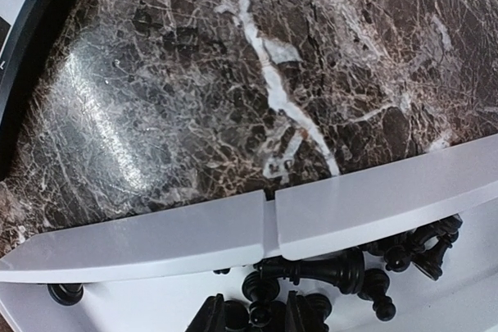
[INFO] the black chessmen at (375, 285) offset from the jaw tips along pointing direction: 1.0 cm
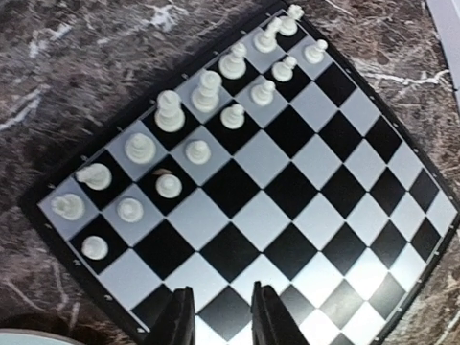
[INFO] the chessboard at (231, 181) offset from the jaw tips along pointing direction: 13.0 cm
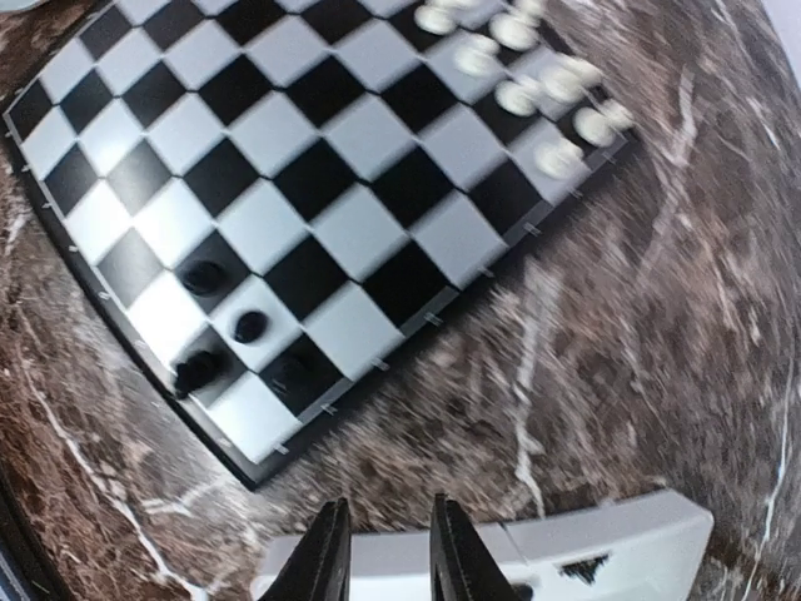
[INFO] the chessboard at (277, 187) offset from the jaw tips along pointing direction: 12.8 cm
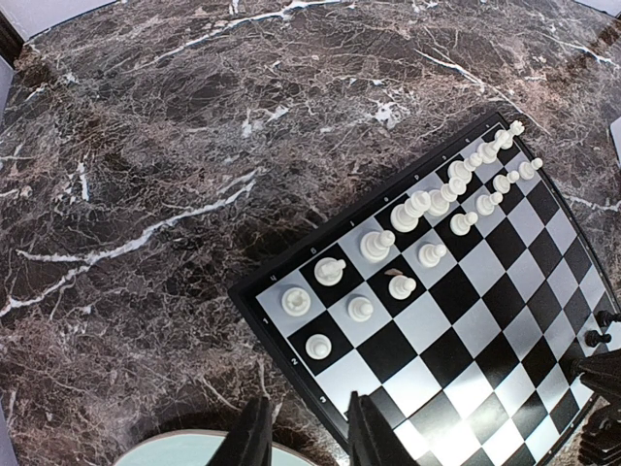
[INFO] the chessboard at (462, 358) offset from the jaw tips along pointing direction: 9.0 cm
